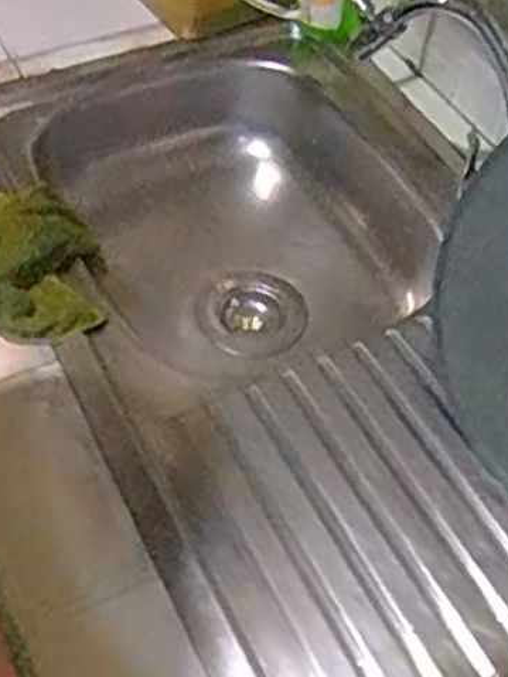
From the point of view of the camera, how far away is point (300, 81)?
1030 millimetres

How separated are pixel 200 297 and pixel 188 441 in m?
0.312

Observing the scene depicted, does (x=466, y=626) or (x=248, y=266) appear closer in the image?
(x=466, y=626)

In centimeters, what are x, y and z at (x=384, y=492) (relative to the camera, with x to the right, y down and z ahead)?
(9.7, 11.4, 72.8)

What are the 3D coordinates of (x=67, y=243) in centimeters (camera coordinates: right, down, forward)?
(-16.7, -8.4, 84.4)

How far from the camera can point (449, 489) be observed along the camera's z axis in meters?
0.739

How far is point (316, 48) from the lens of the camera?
100.1cm

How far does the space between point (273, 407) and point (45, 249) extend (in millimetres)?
252

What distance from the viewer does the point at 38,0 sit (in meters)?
1.152

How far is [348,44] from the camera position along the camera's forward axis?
0.978 metres

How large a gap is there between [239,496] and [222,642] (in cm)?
10.6

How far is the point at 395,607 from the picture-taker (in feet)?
2.228

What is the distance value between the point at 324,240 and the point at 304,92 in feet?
0.547

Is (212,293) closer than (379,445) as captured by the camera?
No

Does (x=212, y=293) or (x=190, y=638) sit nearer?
(x=190, y=638)

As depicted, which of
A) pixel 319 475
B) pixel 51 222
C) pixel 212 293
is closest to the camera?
pixel 319 475

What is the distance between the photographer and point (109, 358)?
30.75 inches

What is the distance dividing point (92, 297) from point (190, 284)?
0.257 metres

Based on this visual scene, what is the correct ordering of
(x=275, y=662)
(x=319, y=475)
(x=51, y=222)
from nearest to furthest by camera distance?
(x=275, y=662), (x=319, y=475), (x=51, y=222)

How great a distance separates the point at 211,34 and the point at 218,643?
0.680 metres

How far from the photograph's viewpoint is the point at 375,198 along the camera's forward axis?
991mm

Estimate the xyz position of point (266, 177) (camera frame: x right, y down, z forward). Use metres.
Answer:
(0.015, -0.185, 1.080)

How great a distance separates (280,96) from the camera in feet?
3.435
